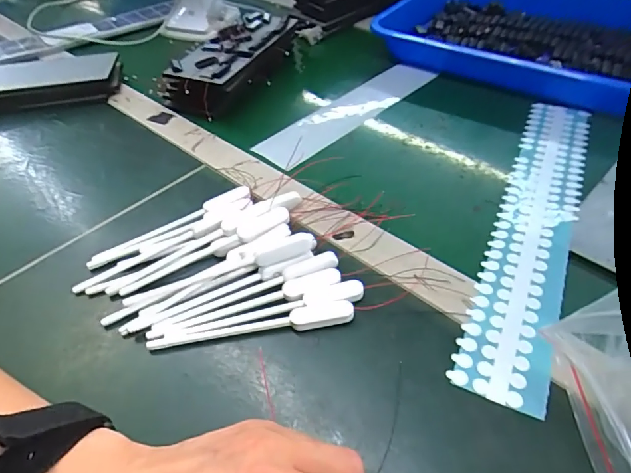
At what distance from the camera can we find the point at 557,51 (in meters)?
0.560

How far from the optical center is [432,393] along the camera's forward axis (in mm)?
276

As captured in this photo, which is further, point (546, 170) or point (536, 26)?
point (536, 26)

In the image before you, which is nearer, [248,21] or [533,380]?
[533,380]

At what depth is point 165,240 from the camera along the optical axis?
369 millimetres

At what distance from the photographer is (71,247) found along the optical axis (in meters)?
0.370

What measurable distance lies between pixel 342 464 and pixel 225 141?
1.219 ft

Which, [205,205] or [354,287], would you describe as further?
[205,205]

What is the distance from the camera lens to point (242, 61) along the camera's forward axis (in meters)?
0.505

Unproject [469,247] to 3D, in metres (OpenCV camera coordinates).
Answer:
(0.127, 0.009, 0.361)

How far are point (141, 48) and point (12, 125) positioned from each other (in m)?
0.240

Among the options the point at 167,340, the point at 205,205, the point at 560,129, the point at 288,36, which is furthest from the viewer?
the point at 288,36

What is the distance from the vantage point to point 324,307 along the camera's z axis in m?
0.312

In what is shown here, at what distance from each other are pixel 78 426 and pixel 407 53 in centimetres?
55.7

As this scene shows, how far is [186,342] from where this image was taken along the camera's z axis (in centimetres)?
30.6

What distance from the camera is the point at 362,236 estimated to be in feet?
1.213

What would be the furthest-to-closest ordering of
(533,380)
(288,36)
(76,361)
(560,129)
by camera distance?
(288,36) > (560,129) > (76,361) > (533,380)

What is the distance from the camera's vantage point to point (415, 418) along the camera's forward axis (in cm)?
26.5

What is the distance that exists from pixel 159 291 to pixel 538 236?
306 mm

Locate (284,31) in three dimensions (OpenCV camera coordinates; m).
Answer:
(-0.041, -0.267, 0.569)

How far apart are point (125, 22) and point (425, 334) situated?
0.714 meters

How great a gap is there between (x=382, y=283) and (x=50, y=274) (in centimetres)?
26.5

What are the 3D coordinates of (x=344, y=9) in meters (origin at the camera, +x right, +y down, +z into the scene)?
(0.044, -0.345, 0.665)
